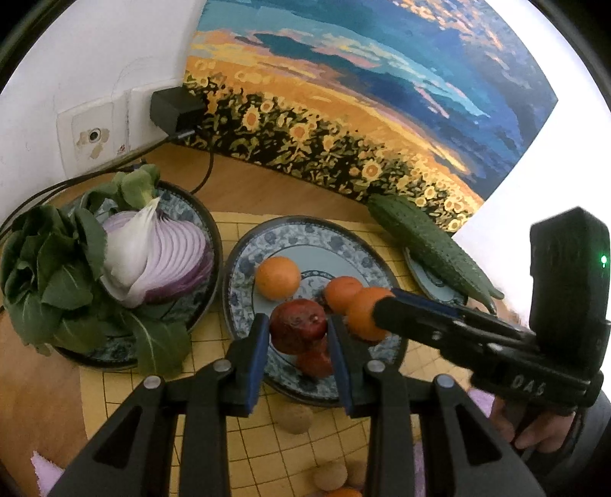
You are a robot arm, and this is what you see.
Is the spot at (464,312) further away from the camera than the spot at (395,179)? nope
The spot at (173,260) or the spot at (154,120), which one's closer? the spot at (173,260)
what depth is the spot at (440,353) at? 3.8 in
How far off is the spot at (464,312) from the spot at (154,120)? 14.4 in
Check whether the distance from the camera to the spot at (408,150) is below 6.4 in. nope
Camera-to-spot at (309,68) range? 7.6 in
